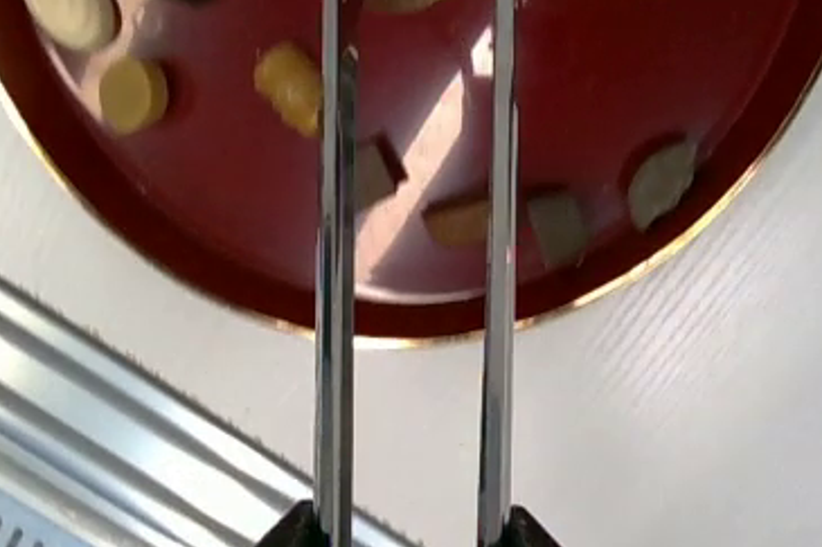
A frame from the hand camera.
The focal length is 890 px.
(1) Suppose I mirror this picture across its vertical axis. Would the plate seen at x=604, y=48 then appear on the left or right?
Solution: left
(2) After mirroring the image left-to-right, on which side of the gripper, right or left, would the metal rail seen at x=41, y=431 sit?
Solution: right
